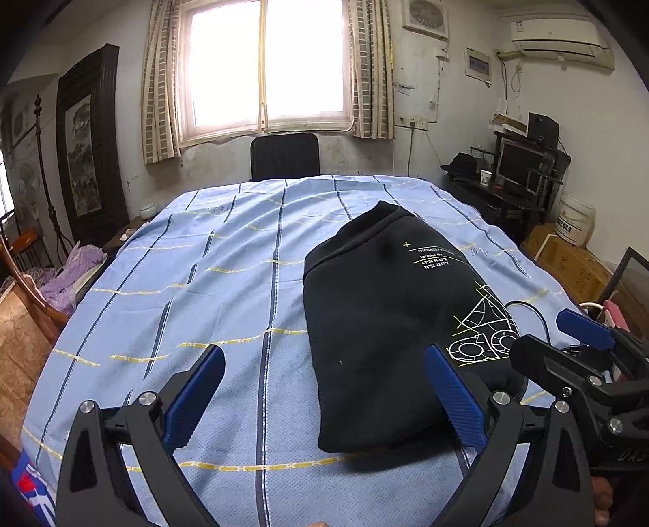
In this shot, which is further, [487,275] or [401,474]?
[487,275]

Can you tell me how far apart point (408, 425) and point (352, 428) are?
0.035 m

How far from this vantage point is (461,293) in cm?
18.5

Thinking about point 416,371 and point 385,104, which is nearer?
point 416,371

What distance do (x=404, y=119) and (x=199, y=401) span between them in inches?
71.24

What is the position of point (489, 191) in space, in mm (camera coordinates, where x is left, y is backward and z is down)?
(-891, -1097, -456)

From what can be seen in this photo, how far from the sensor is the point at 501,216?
1080 millimetres

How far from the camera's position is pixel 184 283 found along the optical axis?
0.358 m

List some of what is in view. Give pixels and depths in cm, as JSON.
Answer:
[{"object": "black chair", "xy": [284, 156], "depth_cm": 141.8}, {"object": "blue striped sheet", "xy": [243, 283], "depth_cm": 35.9}, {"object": "monitor", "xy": [523, 166], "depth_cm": 115.2}, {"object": "black garment", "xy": [385, 324], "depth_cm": 19.5}]

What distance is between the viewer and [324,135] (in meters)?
1.422

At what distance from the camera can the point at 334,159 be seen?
59.61 inches

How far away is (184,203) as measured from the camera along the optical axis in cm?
68.8

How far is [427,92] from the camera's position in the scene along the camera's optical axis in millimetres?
1274

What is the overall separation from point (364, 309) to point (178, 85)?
1.766 metres

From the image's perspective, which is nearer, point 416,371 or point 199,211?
point 416,371

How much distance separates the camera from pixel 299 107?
131.5 cm

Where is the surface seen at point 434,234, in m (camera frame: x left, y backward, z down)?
(-0.116, -0.247, -0.043)

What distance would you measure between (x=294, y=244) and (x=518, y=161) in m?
1.724
